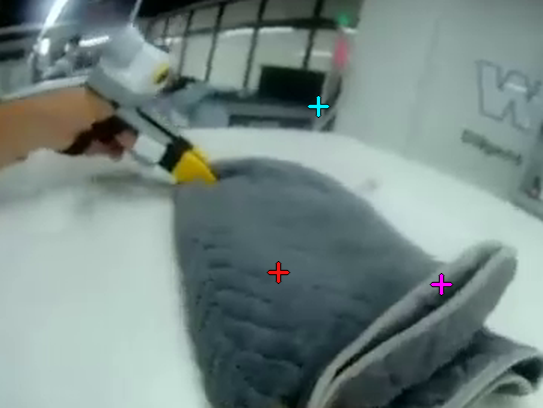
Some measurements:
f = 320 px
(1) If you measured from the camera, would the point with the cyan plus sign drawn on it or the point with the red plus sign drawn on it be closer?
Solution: The point with the red plus sign drawn on it
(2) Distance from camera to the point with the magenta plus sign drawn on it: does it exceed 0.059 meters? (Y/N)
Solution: Y
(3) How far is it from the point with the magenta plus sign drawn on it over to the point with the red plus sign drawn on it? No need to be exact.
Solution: 0.1 meters
